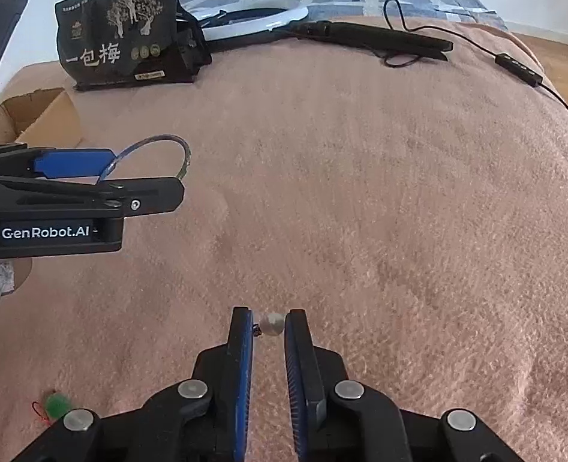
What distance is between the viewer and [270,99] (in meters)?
0.371

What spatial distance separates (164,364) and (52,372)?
82 mm

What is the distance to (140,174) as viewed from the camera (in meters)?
0.312

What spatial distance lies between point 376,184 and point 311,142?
7.5 cm

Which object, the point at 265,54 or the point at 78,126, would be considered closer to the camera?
the point at 78,126

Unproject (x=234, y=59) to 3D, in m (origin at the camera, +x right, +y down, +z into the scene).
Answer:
(-0.065, -0.232, 0.462)

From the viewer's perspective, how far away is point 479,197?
0.245m

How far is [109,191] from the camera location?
147mm

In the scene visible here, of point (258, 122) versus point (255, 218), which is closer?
point (255, 218)

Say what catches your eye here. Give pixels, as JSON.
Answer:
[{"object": "small white pearl bead", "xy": [273, 321]}]

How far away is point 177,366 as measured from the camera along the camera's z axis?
0.631 ft

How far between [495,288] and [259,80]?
33.6cm

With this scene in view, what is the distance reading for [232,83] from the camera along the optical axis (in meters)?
0.410

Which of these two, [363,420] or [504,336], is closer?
[363,420]

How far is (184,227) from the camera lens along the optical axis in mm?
261

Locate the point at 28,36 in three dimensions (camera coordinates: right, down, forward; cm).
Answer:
(-59.7, -45.9, 63.1)

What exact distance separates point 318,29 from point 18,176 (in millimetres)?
427

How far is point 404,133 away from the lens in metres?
0.304
